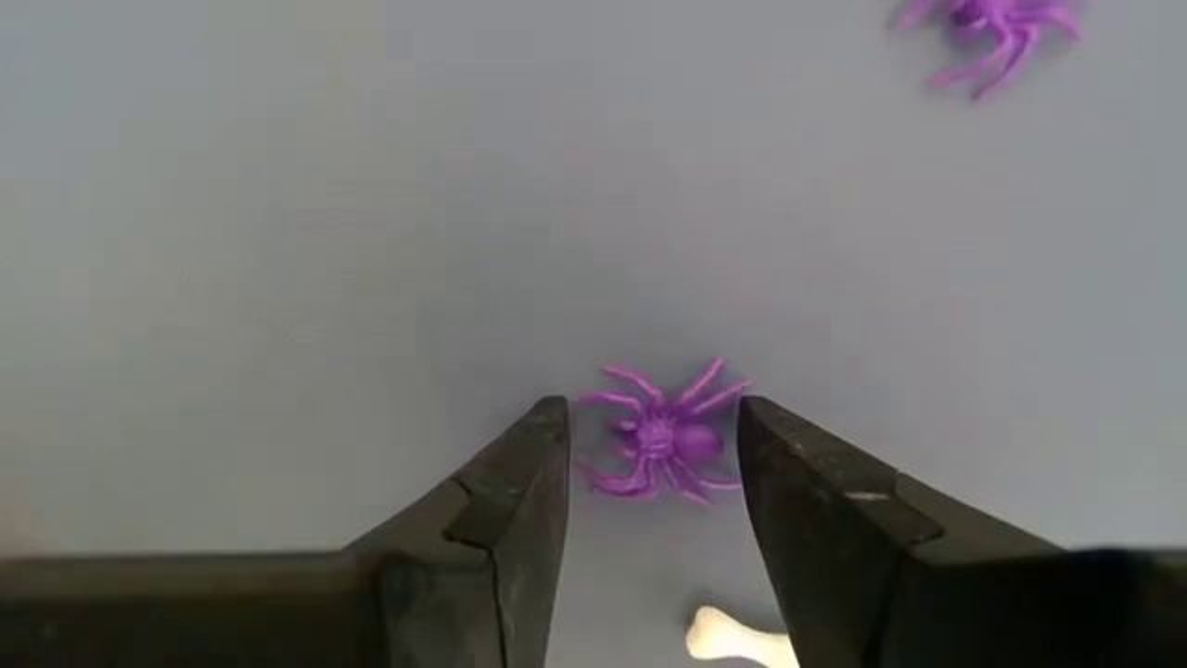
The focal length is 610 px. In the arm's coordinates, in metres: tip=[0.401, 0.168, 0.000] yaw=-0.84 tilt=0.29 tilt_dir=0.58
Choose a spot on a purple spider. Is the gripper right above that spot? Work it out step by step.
Purple spider: pixel (661, 442)
Going straight down, the gripper lands at: (650, 436)
Gap right in the image ≈ 0.002 m
Gap up in the image ≈ -0.001 m
Image right, in the arm's axes = (cos(yaw), sin(yaw)) = (cos(-0.84), sin(-0.84)) = (0.667, -0.745)
Image up, in the arm's axes = (-sin(yaw), cos(yaw)) = (0.745, 0.667)
Move = gap right × image right + gap up × image up = 0.002 × (0.667, -0.745) + (-0.001) × (0.745, 0.667) = (0.001, -0.002) m
New position = tip + move = (0.401, 0.168) + (0.001, -0.002) = (0.402, 0.166) m
Length of the move = √(0.001² + (-0.002)²) = 0.002 m
Lined up (within 0.02 m)? 0.002 < 0.02, so yes
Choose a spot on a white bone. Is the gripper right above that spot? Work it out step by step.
White bone: pixel (744, 637)
Going straight down, the gripper lands at: (650, 436)
Gap right in the image ≈ 0.019 m
Gap up in the image ≈ -0.039 m
Image right, in the arm's axes = (cos(yaw), sin(yaw)) = (cos(-0.84), sin(-0.84)) = (0.667, -0.745)
Image up, in the arm's axes = (-sin(yaw), cos(yaw)) = (0.745, 0.667)
Move = gap right × image right + gap up × image up = 0.019 × (0.667, -0.745) + (-0.039) × (0.745, 0.667) = (-0.016, -0.040) m
New position = tip + move = (0.401, 0.168) + (-0.016, -0.040) = (0.385, 0.128) m
Length of the move = √((-0.016)² + (-0.040)²) = 0.043 m
Lined up (within 0.02 m)? 0.043 ≥ 0.02, so no
